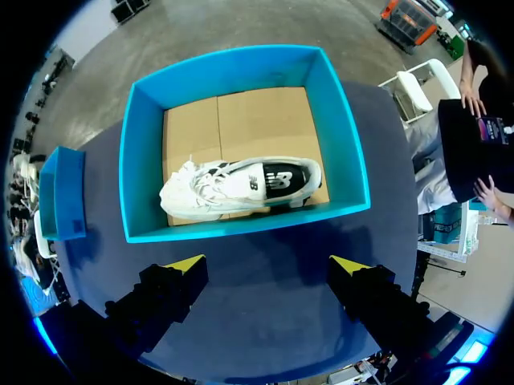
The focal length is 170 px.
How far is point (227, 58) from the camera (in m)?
0.221
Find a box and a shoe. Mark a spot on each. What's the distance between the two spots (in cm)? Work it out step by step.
Box: pixel (238, 70), depth ≈ 26.0 cm
Shoe: pixel (210, 190), depth ≈ 24.6 cm
Difference in the image plane ≈ 24.2 cm
Depth difference = 26.0 − 24.6 = 1.4 cm
Distance = √(difference in the image plane² + depth difference²) = √(24.2² + 1.4²) = 24.2 cm
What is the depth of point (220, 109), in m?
0.335
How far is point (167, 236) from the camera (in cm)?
19.3
